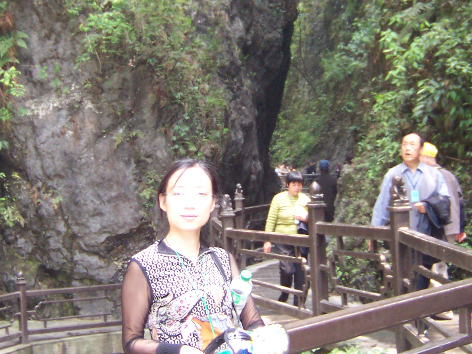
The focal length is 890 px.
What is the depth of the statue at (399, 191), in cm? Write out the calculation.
Opposite edges: (399, 175), (399, 205)
Physical size: about 22.0 cm
Size in the image = 205 - 175 = 30 px
Distance = focal length * physical size / size in the image = 890 * 22.0 / 30 = 652.7 cm
